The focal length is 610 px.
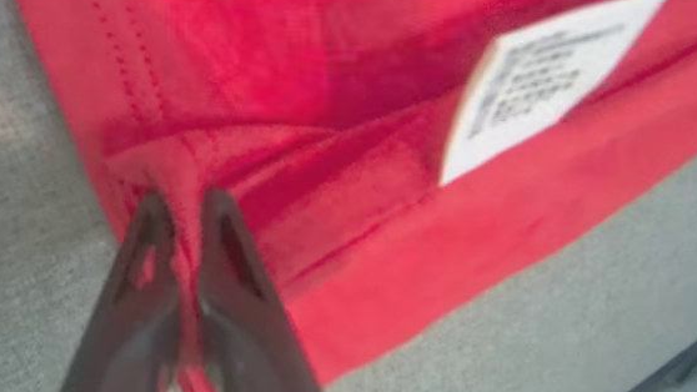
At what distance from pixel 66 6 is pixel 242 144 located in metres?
0.044

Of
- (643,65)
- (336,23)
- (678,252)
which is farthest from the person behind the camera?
(678,252)

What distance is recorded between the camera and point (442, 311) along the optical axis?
0.198 metres

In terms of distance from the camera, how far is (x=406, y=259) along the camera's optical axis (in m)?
0.171

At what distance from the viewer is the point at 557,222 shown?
0.689ft

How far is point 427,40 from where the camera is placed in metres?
0.148

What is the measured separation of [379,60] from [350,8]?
15 mm

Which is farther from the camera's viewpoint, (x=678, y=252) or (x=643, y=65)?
(x=678, y=252)

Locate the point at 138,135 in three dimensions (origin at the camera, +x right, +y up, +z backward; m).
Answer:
(-0.039, 0.011, -0.113)

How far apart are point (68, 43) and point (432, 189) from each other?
9.4 centimetres

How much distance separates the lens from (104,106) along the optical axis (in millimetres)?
108

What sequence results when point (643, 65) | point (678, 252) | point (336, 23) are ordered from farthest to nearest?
point (678, 252) > point (643, 65) > point (336, 23)

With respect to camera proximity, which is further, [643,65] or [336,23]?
[643,65]

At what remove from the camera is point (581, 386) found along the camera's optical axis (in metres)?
0.291

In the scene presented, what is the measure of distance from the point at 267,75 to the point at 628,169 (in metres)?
0.143

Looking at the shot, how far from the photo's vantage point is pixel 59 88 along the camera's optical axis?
10.3cm

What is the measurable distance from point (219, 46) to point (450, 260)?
0.315 feet

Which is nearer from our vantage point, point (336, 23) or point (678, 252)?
point (336, 23)

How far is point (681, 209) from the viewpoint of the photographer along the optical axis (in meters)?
0.274

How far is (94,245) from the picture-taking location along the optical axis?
0.403 ft

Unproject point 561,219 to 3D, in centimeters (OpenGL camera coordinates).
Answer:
(6.3, -0.6, -21.0)

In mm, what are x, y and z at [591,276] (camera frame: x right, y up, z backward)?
(85, -28, -254)
